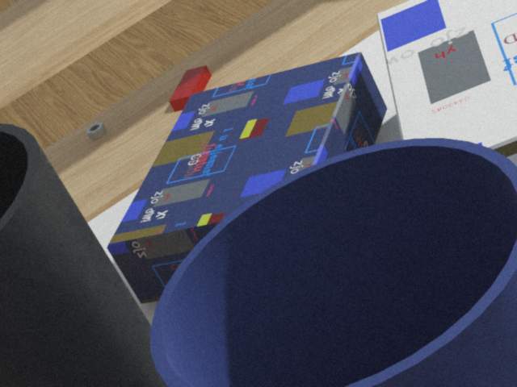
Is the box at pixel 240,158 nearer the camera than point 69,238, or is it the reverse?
In the comparison between the box at pixel 240,158 and point 69,238, the closer to the camera is point 69,238.
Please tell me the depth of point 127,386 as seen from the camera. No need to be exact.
Point 127,386 has a depth from the camera of 32 centimeters.
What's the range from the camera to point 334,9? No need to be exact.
The depth of point 334,9 is 159 centimeters.
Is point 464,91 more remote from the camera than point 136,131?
no
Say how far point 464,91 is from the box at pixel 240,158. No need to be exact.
The distance separating point 464,91 and the box at pixel 240,158 is roughly 9 centimeters.
